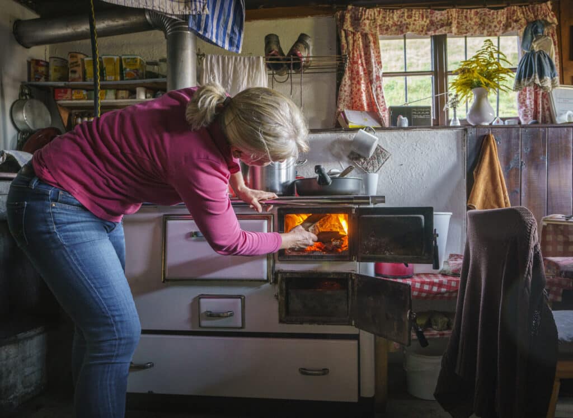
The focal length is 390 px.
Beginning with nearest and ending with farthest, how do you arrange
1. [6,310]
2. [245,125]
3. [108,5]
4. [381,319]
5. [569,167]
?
[245,125] → [381,319] → [6,310] → [569,167] → [108,5]

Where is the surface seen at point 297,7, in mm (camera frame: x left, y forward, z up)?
(-84, 3004, 1554)

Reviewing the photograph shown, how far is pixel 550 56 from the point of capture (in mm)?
2664

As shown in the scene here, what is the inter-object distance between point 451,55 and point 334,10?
3.15 feet

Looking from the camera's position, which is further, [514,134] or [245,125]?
[514,134]

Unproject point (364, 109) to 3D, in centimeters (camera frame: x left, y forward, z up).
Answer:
(-56, 280, 72)

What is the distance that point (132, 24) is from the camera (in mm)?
2793

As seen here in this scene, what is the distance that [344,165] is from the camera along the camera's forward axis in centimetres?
273

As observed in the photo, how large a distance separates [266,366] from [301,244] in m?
0.70

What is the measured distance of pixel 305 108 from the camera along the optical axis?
296 centimetres

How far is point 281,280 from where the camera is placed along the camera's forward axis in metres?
1.84

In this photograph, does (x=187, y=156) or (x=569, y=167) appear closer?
(x=187, y=156)

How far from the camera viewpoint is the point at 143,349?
1.92 meters

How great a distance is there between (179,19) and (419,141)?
6.00 ft

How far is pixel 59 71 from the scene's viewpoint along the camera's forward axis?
124 inches

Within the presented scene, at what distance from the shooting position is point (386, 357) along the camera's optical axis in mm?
1924

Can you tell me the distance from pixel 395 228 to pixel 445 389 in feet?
2.23

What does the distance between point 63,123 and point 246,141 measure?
2790 mm

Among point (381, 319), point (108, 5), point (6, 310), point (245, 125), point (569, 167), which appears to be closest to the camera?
point (245, 125)

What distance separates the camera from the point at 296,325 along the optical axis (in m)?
1.85

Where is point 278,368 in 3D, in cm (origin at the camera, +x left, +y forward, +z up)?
(4, 184, -75)

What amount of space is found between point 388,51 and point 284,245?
7.21 ft

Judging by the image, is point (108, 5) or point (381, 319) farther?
point (108, 5)
